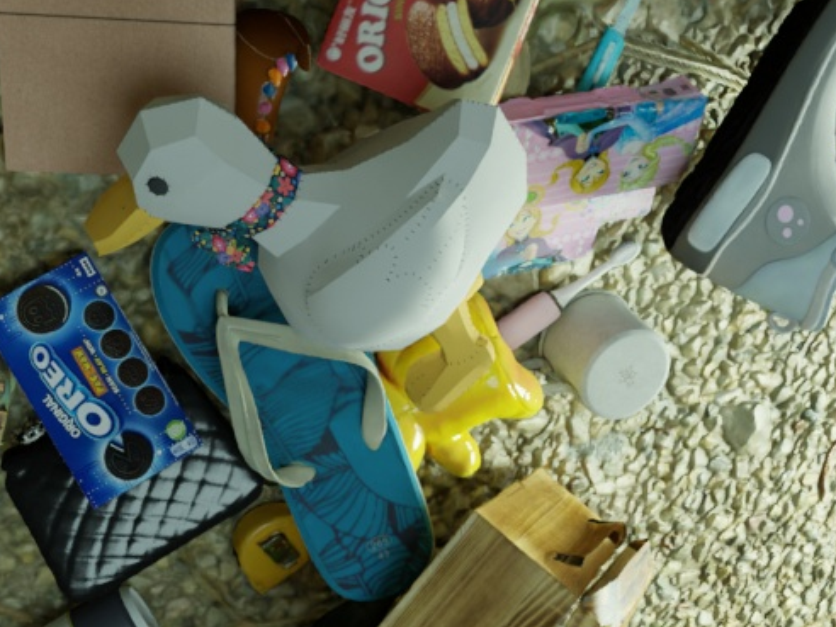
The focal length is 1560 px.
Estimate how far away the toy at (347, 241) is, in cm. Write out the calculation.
Opposite edges: (132, 196), (526, 199)
True span across the view ≈ 24.2 cm
Span in pixels = √((526 − 132)² + (199 − 196)²) = 394 px
Distance = focal length × true span / span in pixels = 1560 × 24.2 / 394 = 95.8 cm
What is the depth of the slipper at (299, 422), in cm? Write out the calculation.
Opposite edges: (173, 225), (404, 591)
True span across the view ≈ 29.1 cm
Span in pixels = √((404 − 173)² + (591 − 225)²) = 433 px
Distance = focal length × true span / span in pixels = 1560 × 29.1 / 433 = 104.8 cm
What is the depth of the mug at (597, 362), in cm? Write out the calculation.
Opposite edges: (563, 307), (654, 399)
True span across the view ≈ 10.0 cm
Span in pixels = √((654 − 563)² + (399 − 307)²) = 129 px
Distance = focal length × true span / span in pixels = 1560 × 10.0 / 129 = 120.9 cm
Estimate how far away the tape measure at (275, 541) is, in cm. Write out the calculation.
Opposite edges: (252, 507), (284, 582)
True span across the view ≈ 6.2 cm
Span in pixels = √((284 − 252)² + (582 − 507)²) = 82 px
Distance = focal length × true span / span in pixels = 1560 × 6.2 / 82 = 118.0 cm
